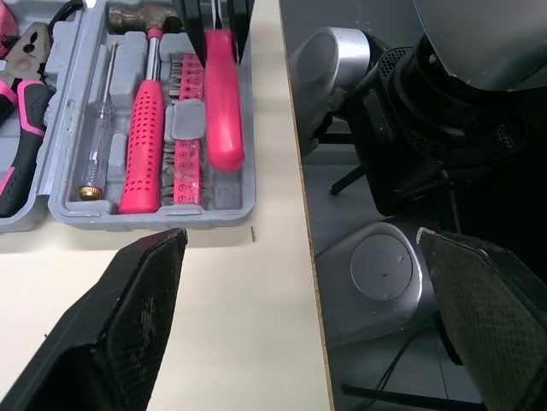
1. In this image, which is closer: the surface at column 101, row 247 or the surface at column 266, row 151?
The surface at column 101, row 247 sits closer.
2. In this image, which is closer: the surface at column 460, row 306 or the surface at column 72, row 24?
The surface at column 460, row 306 sits closer.
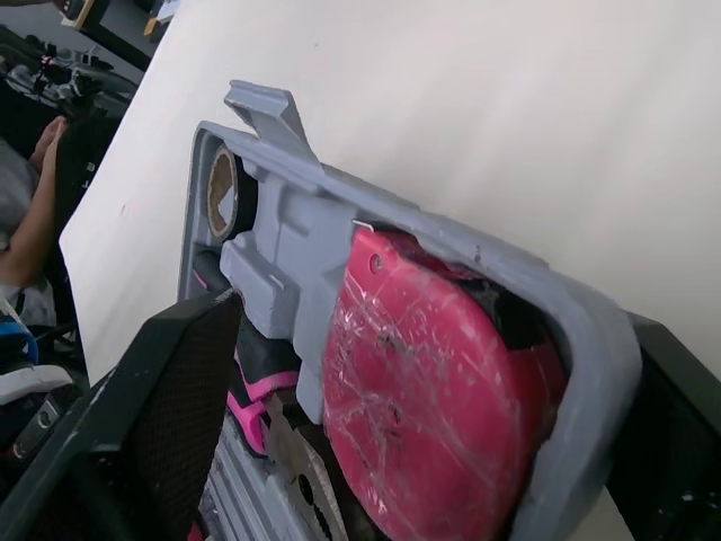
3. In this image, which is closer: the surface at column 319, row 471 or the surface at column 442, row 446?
The surface at column 442, row 446 sits closer.
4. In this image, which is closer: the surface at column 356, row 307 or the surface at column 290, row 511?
The surface at column 356, row 307 sits closer.
